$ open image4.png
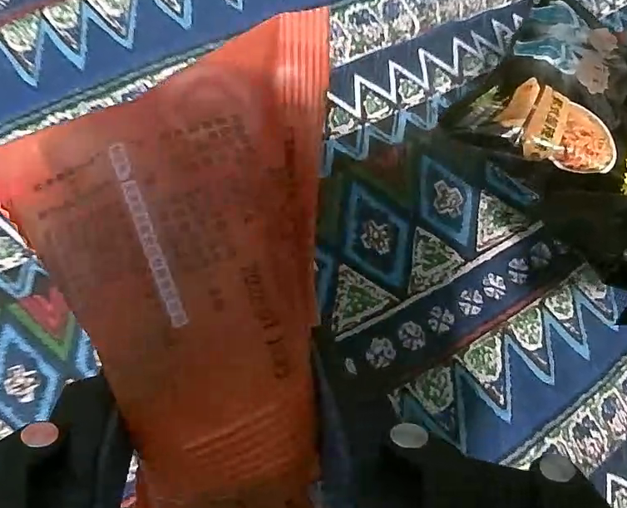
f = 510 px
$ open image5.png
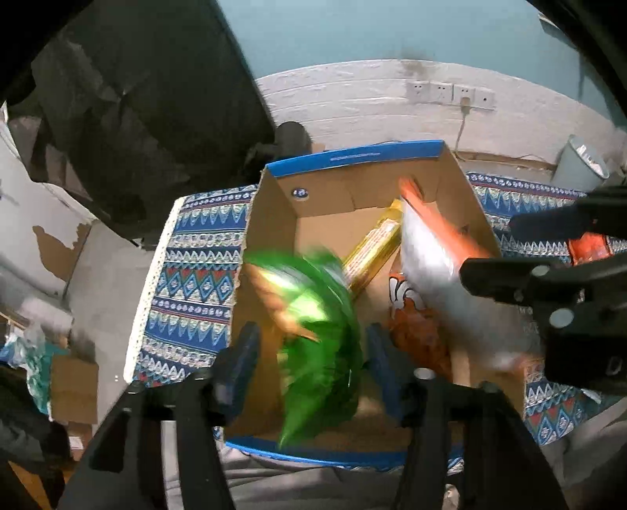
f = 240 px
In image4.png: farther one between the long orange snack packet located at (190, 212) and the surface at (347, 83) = The surface at (347, 83).
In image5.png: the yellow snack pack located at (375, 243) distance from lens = 11in.
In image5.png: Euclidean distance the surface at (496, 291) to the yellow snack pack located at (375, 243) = 8in.
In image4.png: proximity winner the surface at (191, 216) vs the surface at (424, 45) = The surface at (191, 216).
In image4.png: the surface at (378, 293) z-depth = 8in.
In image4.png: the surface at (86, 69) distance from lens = 8in.
